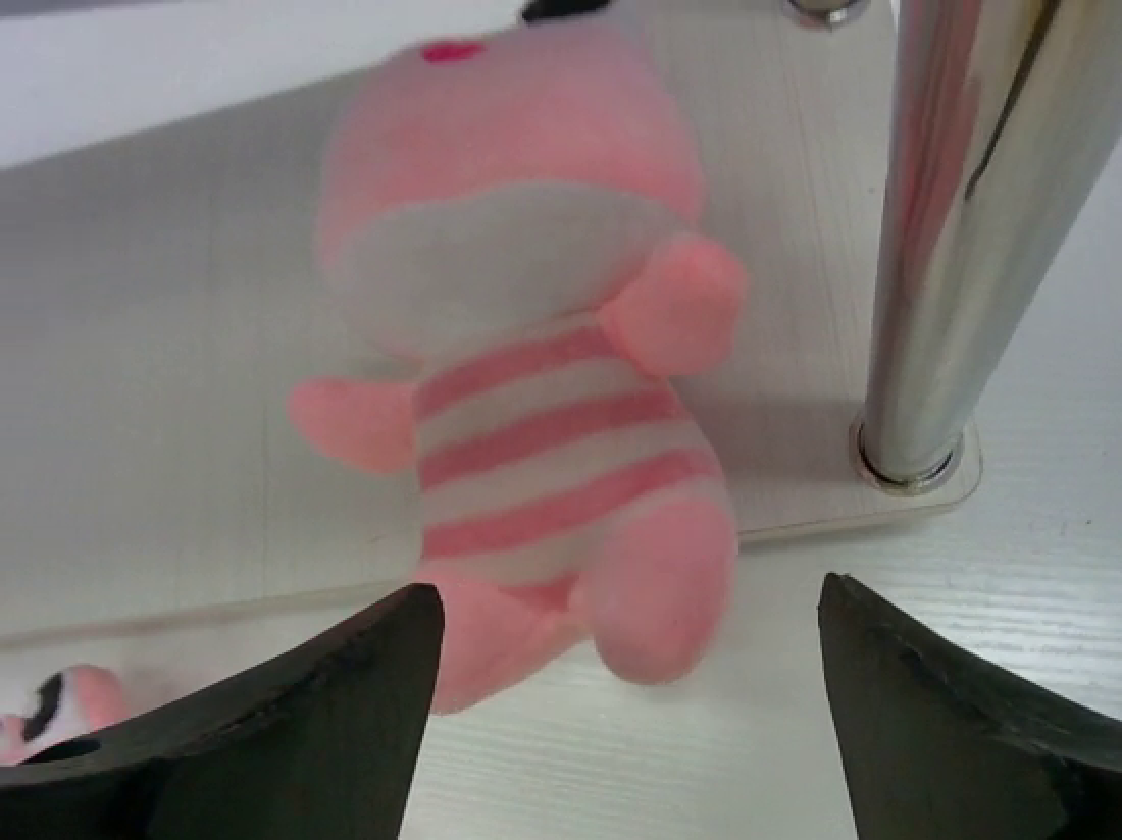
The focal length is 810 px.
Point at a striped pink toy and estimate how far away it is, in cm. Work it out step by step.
Position in the image: (511, 243)
Edges: (476, 39), (559, 651)
Span in the image = √((559 - 476)² + (651 - 39)²) = 618 px
Physical span ≈ 14.6 cm
Distance = focal length · physical span / span in the image = 810 · 14.6 / 618 = 19.1 cm
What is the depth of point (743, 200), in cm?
25.3
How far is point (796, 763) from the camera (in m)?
0.280
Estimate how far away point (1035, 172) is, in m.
0.087
